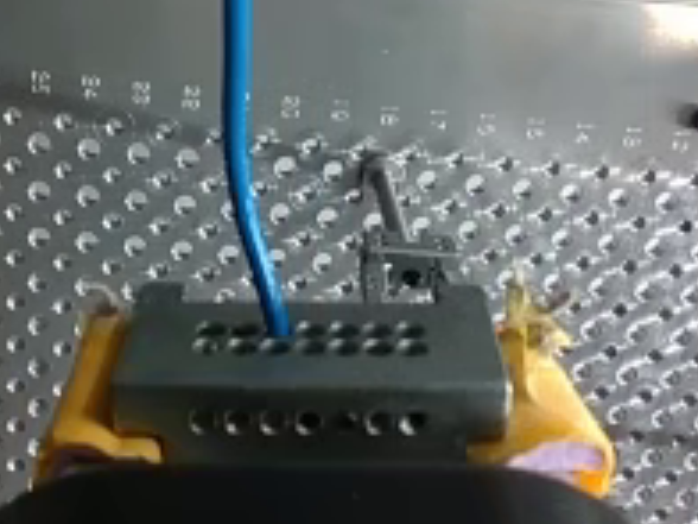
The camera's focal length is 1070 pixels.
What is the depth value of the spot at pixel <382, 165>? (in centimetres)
44.3
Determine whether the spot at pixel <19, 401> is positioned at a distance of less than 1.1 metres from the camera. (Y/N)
Y.
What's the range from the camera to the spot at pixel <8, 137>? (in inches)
17.1
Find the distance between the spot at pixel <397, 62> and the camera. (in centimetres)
43.2
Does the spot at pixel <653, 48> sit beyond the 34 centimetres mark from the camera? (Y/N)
Y.
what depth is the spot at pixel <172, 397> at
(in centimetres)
12.0
